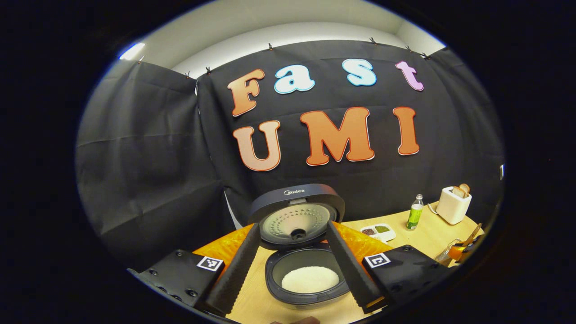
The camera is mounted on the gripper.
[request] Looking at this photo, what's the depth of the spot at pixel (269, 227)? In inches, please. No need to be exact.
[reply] 13 inches
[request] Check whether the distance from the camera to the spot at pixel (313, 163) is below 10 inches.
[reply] Nope
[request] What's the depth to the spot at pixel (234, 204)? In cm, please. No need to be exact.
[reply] 104 centimetres
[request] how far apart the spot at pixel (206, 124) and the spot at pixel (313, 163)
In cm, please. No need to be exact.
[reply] 84 centimetres
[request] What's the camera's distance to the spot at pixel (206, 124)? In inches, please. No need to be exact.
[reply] 36 inches
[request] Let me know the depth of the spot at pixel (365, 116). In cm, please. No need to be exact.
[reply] 63 centimetres
